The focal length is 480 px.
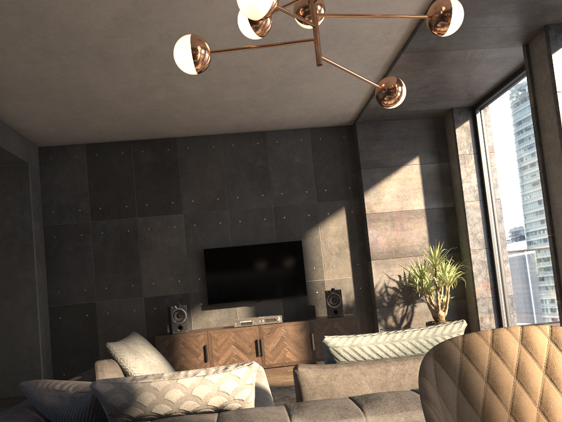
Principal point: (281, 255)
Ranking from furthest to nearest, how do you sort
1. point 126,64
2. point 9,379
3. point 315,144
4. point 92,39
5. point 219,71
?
point 315,144, point 9,379, point 219,71, point 126,64, point 92,39

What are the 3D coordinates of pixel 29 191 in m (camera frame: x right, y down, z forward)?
(-3.03, -0.77, 5.85)

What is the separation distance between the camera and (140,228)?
20.4 feet

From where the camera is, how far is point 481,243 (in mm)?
5992

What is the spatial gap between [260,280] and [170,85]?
102 inches

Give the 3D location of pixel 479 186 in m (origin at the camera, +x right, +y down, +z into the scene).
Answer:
(2.48, -0.86, 6.05)

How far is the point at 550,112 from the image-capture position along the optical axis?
4.31 m

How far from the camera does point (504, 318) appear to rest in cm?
588

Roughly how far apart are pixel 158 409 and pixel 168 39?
3353 mm

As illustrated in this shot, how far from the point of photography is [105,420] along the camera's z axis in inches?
64.0

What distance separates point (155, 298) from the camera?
6157mm

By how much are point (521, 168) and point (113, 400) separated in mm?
5102

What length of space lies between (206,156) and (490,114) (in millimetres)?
3548

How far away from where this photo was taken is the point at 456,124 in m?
6.08

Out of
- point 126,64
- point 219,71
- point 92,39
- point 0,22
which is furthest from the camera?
point 219,71

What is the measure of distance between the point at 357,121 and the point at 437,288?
236 cm

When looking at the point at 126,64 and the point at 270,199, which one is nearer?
the point at 126,64

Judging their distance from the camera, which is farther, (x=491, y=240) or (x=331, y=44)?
(x=491, y=240)

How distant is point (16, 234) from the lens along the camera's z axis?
5.80 m

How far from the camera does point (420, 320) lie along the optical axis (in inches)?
244

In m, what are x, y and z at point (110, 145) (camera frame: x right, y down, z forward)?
(-2.21, -1.41, 6.26)

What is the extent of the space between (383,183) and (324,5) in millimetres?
3691

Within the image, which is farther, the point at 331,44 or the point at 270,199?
the point at 270,199
